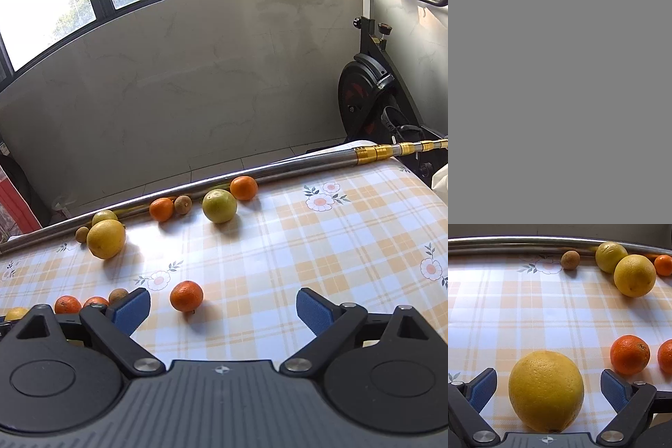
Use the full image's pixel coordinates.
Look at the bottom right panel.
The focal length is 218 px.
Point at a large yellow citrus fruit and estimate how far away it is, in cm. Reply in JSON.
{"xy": [546, 390], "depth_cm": 12.3}
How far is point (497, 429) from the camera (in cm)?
15.9
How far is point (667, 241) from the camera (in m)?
1.392
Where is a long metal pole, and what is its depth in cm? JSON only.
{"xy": [494, 245], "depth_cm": 30.5}
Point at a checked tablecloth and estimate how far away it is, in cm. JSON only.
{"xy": [465, 313], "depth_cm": 23.6}
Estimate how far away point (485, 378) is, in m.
0.123
